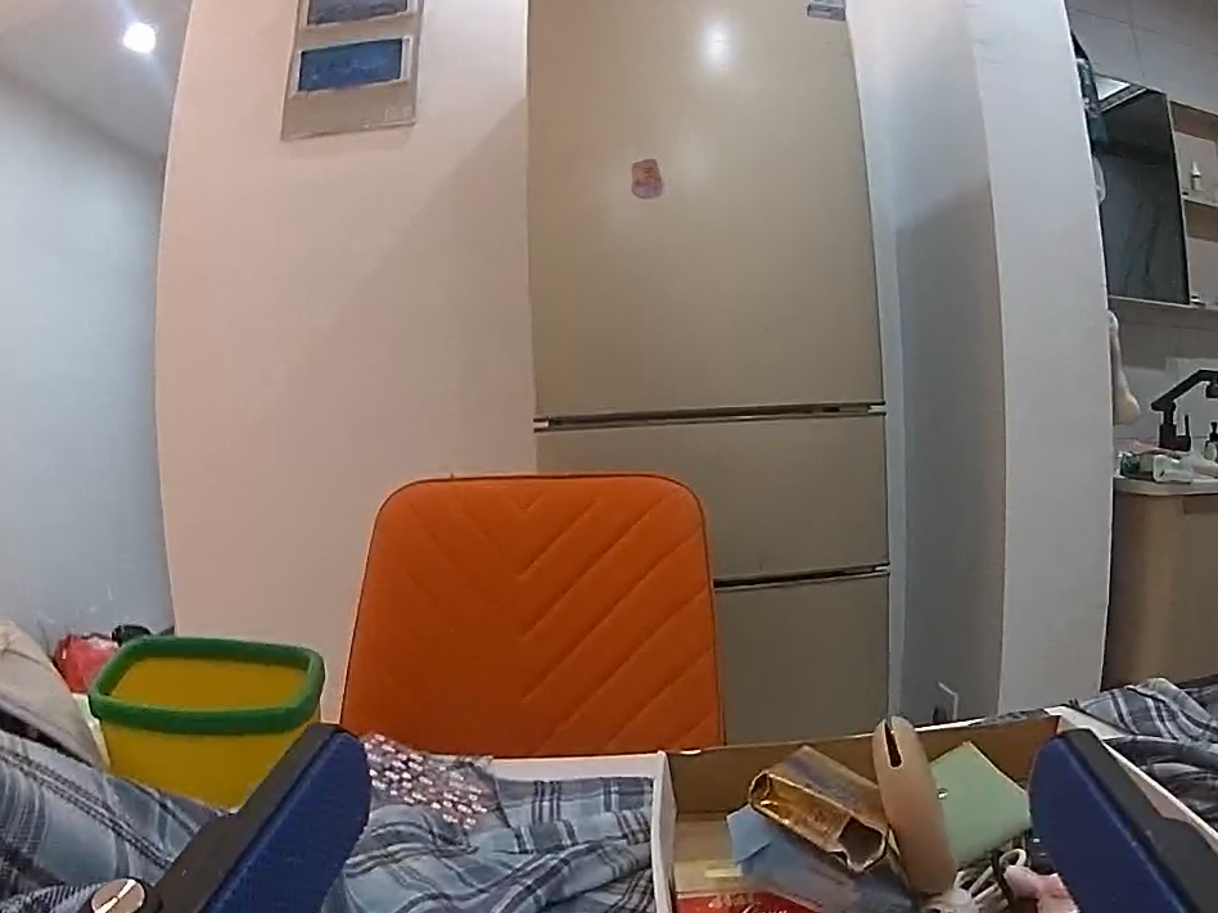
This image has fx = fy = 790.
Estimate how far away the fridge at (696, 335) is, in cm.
116.2
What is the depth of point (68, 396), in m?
2.373
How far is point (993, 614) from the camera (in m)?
1.333
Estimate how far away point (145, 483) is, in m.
2.836
